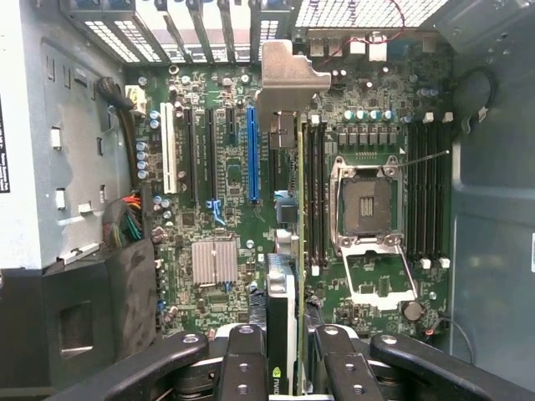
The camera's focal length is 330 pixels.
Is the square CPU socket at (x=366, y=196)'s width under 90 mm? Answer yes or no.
Yes

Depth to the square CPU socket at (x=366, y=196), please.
0.339 m

